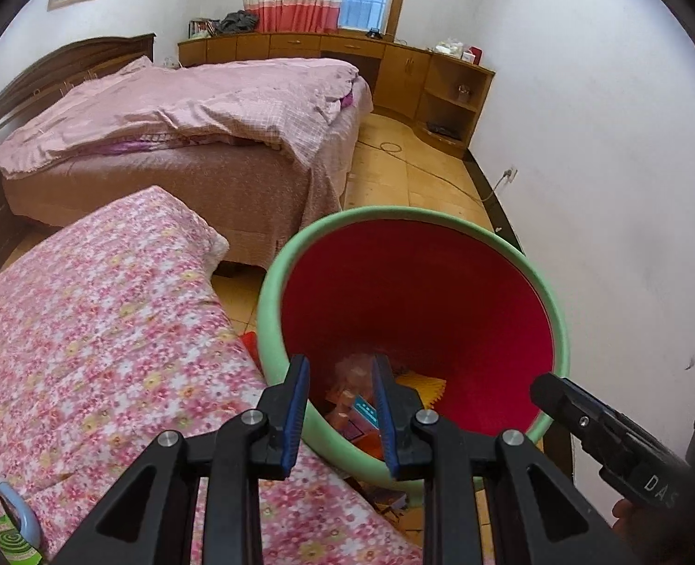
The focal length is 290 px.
distance camera the spot at column 163, row 285
(in m) Roughly is fine.
Answer:
0.19 m
I'd like to know the distance between the spot at column 110, row 243 and the spot at column 367, row 78. (in m) Roughly is fine.
Answer:
2.90 m
How far is the spot at column 110, row 243 from where the picture was taken (m)? Roughly is fine.
Answer:
0.21 m
